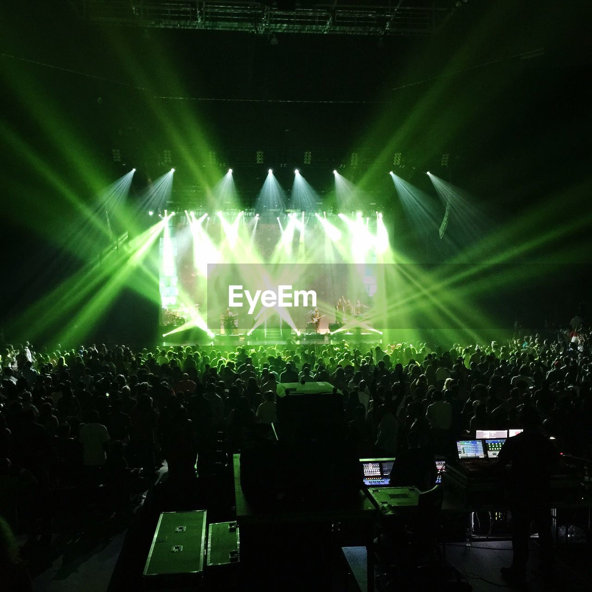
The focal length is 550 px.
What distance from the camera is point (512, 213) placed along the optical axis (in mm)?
17422

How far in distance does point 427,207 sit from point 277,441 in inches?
645

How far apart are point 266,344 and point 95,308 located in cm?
584

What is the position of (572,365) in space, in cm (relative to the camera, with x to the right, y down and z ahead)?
(472, 119, 945)

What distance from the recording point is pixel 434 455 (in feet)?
17.5

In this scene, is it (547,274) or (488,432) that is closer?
(488,432)

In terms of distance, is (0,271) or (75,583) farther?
(0,271)

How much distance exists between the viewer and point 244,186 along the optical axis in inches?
693

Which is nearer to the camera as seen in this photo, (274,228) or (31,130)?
(31,130)

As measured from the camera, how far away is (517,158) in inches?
571

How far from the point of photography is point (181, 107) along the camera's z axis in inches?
508

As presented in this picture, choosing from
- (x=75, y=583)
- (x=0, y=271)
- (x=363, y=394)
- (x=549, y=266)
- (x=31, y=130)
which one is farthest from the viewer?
(x=549, y=266)

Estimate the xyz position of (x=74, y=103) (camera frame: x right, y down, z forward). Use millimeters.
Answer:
(-4560, -3961, 11383)

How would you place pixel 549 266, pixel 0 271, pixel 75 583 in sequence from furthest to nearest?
pixel 549 266, pixel 0 271, pixel 75 583

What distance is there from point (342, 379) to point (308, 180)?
32.3ft

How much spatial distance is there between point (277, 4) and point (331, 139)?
740 cm

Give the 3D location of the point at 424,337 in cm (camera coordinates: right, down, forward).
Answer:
(464, 151, 1994)

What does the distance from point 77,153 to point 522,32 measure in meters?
9.76

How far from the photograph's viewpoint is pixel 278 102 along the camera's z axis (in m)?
13.0

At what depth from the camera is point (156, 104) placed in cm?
1262

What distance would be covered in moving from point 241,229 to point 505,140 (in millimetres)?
12460

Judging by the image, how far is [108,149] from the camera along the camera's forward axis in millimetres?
13219

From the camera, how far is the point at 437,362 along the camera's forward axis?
10594 mm
